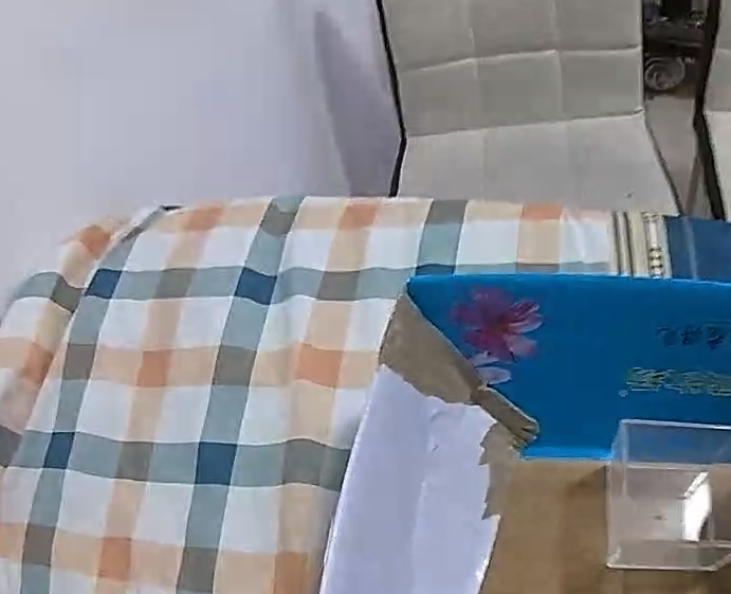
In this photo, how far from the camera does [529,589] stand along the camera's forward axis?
318 millimetres

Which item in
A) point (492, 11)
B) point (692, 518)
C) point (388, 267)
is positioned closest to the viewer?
point (692, 518)

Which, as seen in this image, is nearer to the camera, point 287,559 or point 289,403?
point 287,559

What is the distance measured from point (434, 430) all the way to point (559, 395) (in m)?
0.072

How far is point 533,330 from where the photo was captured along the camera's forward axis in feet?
1.064

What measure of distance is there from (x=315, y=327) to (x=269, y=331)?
3.7 centimetres

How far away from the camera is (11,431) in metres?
0.472

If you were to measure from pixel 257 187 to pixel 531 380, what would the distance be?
28.16 inches

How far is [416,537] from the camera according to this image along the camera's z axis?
1.045ft

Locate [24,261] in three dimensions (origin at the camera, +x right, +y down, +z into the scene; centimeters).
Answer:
(-32.6, -5.3, 55.8)

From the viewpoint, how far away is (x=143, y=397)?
0.478m

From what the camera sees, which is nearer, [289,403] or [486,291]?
[486,291]

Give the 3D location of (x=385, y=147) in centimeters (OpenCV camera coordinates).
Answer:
(3.3, -34.0, 145.9)

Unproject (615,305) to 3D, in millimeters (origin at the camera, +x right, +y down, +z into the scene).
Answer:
(121, 2, 303)

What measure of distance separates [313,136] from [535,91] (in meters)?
0.385

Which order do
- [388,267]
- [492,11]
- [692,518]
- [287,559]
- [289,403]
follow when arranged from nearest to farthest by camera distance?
[692,518]
[287,559]
[289,403]
[388,267]
[492,11]

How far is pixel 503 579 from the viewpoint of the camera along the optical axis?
1.068 feet

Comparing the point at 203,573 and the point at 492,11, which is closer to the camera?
the point at 203,573

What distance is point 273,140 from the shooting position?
1.004 meters

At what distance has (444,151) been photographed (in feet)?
3.482

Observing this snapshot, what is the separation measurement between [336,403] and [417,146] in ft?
2.436

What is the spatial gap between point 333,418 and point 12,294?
0.347 metres

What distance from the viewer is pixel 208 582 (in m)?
0.382
